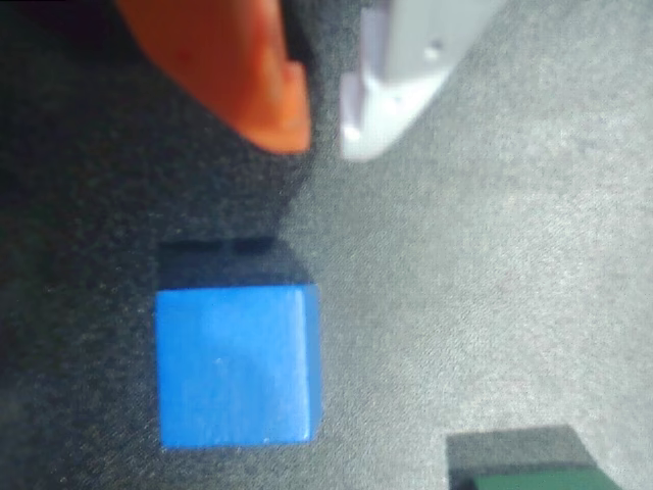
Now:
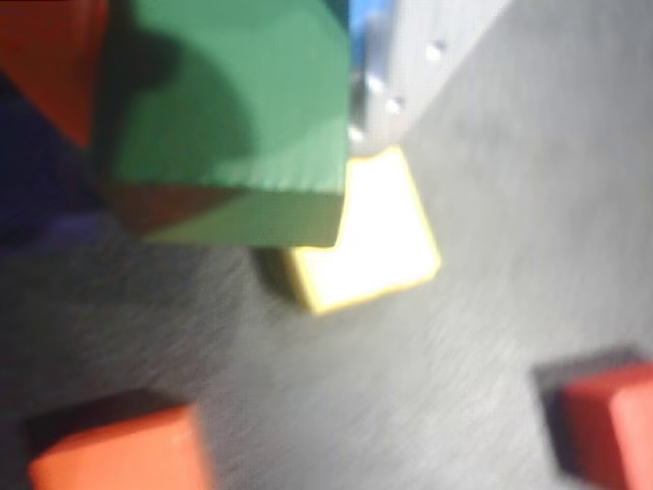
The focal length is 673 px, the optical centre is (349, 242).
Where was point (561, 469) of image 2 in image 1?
out of view
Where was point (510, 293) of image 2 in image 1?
out of view
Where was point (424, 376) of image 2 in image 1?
out of view
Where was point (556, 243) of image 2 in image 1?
out of view
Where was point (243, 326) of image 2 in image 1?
out of view
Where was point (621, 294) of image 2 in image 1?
out of view
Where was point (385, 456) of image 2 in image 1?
out of view
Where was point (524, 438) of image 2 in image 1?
out of view
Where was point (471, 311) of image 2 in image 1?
out of view
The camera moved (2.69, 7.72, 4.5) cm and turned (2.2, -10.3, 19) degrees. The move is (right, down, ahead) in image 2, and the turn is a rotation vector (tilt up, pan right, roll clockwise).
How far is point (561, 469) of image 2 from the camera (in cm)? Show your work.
Match in image 1: out of view, so can't triangulate
Depth ≈ 11.9 cm
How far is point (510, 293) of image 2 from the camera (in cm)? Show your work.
Match in image 1: out of view, so can't triangulate
Depth ≈ 12.4 cm
